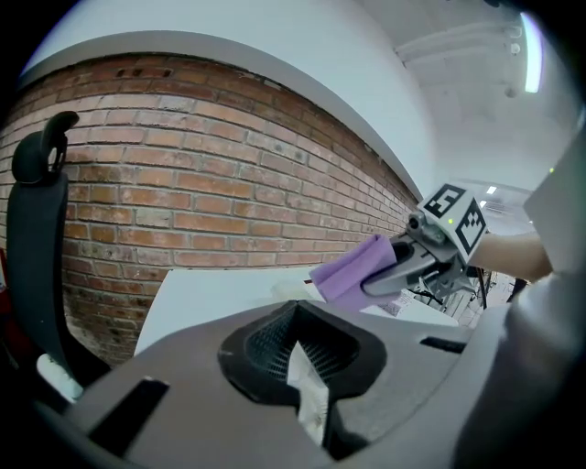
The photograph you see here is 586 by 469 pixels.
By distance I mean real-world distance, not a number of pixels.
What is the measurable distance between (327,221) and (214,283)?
522 mm

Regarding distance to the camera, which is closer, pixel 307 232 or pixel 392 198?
pixel 307 232

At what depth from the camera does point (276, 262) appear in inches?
21.46

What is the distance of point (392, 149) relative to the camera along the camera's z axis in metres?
0.600

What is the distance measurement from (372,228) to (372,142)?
54.8 cm

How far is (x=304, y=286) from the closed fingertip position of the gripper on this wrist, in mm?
221

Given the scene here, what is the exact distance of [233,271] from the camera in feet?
1.481

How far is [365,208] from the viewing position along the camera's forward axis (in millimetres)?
793

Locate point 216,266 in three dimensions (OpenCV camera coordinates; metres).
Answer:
(-0.262, 0.109, 0.426)

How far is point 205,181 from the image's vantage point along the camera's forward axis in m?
0.356

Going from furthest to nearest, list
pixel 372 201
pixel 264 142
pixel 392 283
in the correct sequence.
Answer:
1. pixel 372 201
2. pixel 264 142
3. pixel 392 283

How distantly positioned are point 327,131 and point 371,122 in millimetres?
205

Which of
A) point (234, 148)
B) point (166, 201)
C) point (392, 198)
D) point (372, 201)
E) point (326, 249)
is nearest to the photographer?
point (166, 201)

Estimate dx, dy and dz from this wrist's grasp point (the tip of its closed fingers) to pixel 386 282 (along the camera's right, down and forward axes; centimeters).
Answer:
(11.3, 1.0, 4.5)

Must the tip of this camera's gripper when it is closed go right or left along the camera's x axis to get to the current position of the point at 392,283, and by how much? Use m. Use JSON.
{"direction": "right", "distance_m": 0.119}

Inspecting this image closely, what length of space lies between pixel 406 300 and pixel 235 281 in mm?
559

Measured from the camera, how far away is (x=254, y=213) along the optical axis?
0.458m

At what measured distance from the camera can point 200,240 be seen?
38.5 cm

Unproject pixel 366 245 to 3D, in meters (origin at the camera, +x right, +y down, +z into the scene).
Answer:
(0.098, 0.016, 0.175)

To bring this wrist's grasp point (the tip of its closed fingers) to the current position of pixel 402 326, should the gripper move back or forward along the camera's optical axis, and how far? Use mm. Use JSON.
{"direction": "back", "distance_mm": 59}

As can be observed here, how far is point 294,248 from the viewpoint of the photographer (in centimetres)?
57.7

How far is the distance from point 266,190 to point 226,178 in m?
0.140

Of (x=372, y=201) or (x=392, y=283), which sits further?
(x=372, y=201)

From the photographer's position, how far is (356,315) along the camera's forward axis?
7.2cm

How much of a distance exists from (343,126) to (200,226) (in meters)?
0.768

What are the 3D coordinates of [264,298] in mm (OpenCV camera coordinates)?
(-82, 176, 355)

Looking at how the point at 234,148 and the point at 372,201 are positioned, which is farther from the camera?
the point at 372,201
